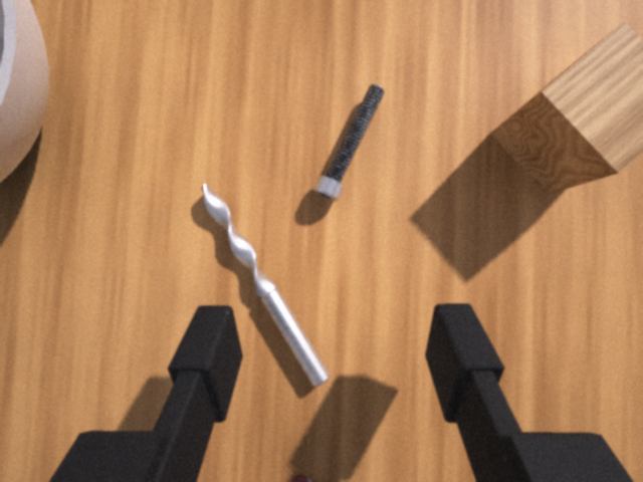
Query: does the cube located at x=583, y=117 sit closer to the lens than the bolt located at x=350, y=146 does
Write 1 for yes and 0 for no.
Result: 1
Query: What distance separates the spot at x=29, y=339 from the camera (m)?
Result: Depth: 0.117 m.
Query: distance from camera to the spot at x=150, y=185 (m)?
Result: About 0.118 m.
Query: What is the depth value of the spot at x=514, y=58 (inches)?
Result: The spot at x=514, y=58 sits about 4.6 in away.
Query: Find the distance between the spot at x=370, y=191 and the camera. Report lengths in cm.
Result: The depth is 11.5 cm.
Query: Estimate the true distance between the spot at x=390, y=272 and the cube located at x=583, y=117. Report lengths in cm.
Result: ~6.7 cm
